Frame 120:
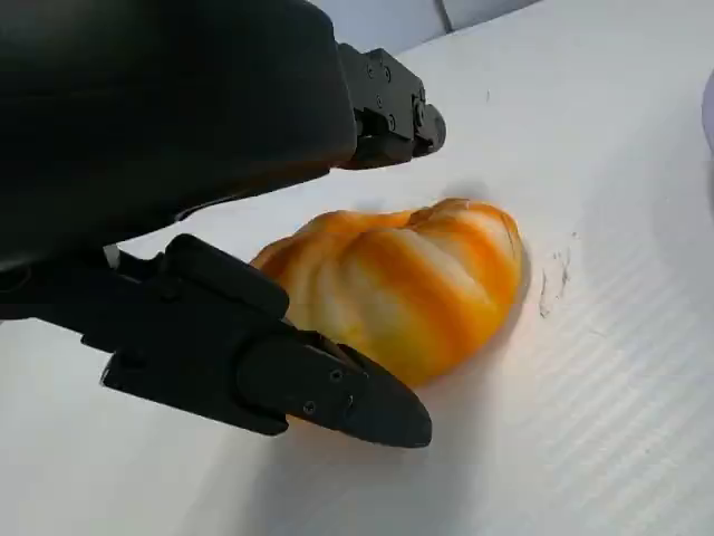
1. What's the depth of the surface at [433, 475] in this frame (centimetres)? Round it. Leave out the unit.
12
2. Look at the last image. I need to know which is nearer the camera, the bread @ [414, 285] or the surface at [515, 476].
surface at [515, 476]
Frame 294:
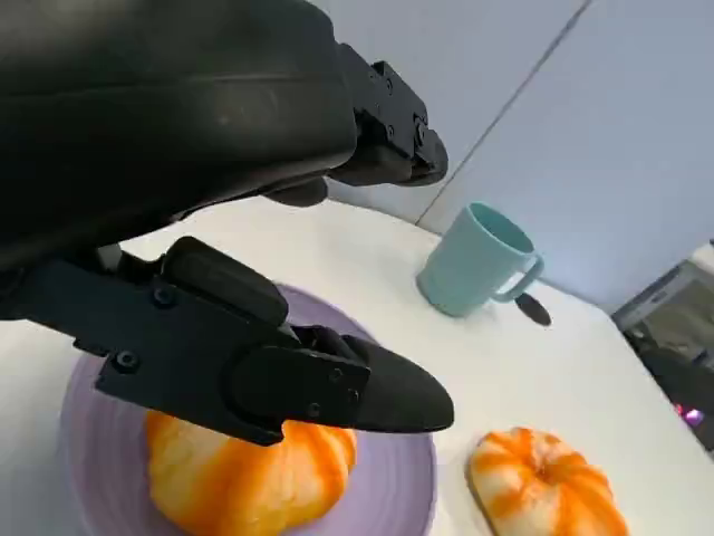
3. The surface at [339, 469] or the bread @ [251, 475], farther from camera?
surface at [339, 469]
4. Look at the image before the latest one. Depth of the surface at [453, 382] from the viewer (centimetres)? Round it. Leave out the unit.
13
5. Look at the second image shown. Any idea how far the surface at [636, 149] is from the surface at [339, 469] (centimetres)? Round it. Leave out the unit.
49
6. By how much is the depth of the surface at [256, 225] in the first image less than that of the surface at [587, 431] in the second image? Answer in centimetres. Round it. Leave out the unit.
11
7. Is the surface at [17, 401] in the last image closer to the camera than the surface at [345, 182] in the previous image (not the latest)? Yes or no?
Yes
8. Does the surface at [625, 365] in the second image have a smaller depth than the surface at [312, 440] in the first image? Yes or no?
No
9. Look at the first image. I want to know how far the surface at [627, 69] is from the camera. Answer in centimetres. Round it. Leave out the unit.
22
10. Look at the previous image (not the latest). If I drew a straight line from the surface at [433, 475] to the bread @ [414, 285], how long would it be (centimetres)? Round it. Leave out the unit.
5
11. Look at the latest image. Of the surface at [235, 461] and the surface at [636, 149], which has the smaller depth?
surface at [235, 461]
